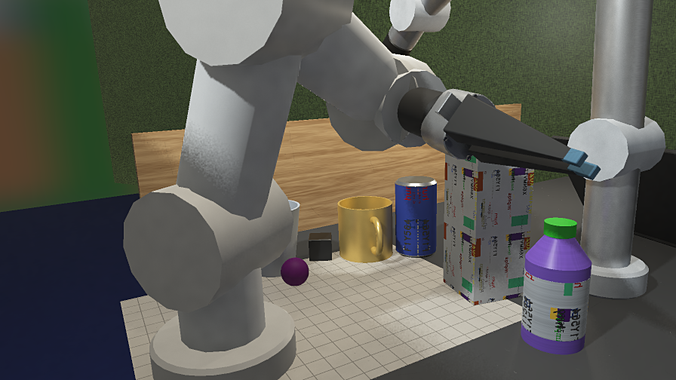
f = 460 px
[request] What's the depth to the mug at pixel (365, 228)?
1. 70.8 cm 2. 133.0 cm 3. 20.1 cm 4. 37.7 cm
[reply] 1
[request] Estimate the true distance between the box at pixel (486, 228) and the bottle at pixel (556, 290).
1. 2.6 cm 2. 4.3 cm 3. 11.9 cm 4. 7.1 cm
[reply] 3
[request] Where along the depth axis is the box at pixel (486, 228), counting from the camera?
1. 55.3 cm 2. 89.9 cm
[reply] 1
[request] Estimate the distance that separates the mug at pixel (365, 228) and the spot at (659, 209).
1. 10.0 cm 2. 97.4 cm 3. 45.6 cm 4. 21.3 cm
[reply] 3
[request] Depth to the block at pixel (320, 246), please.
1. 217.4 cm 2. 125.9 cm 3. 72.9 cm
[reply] 3
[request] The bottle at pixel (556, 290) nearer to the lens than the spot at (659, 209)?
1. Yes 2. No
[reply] 1
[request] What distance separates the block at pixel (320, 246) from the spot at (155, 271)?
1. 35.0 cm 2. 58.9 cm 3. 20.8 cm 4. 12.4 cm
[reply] 1
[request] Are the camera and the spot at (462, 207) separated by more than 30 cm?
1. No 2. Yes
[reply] 2
